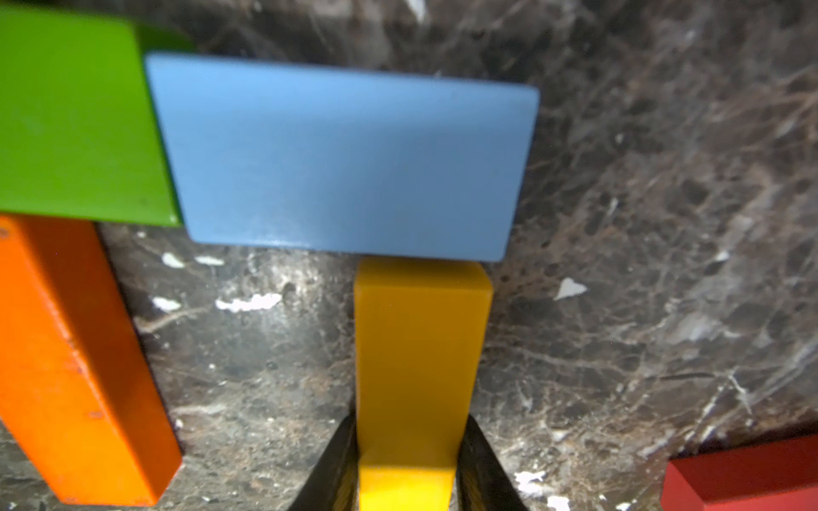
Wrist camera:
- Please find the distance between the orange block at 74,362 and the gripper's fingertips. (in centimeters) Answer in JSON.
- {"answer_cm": 9}
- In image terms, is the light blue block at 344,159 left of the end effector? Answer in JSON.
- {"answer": true}
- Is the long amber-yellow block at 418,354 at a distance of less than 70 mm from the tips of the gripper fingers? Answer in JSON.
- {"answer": true}
